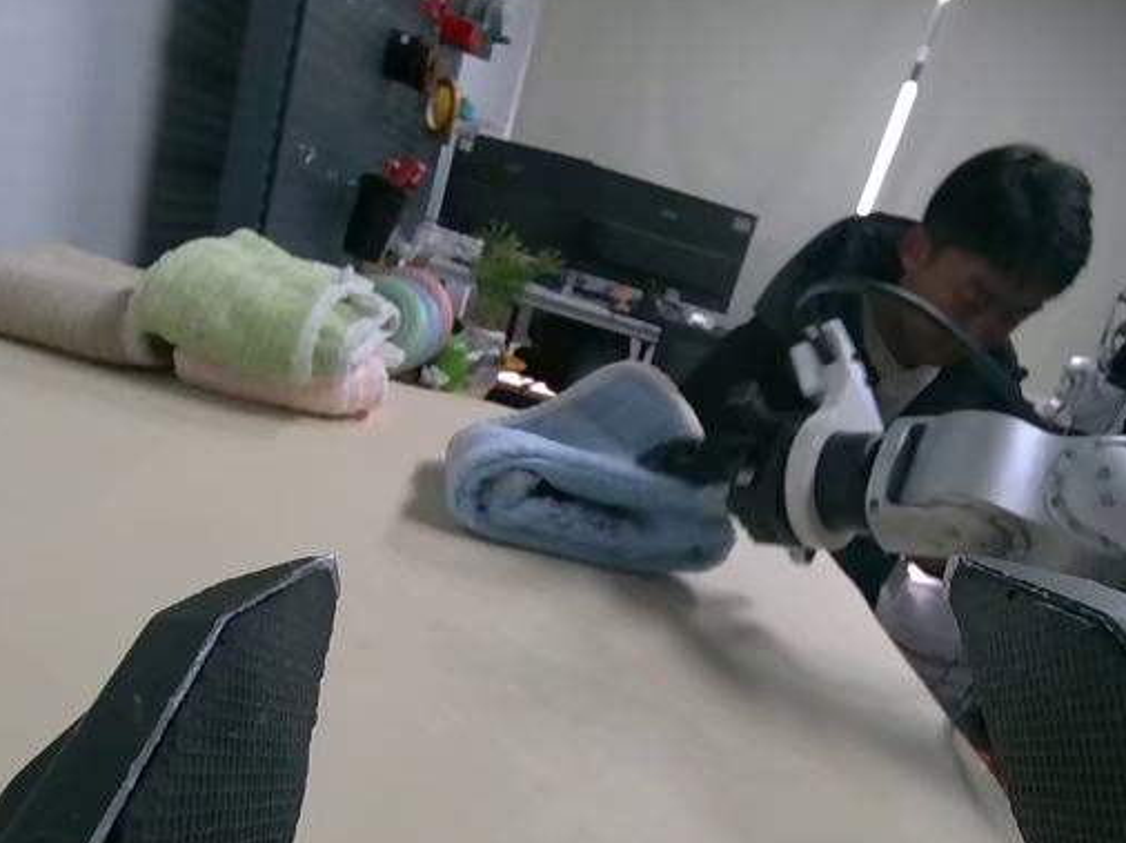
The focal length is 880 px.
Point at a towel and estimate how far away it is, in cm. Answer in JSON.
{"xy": [544, 479], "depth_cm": 44.8}
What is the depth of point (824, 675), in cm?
40.3
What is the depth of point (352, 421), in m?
0.573
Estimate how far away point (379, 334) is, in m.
0.598
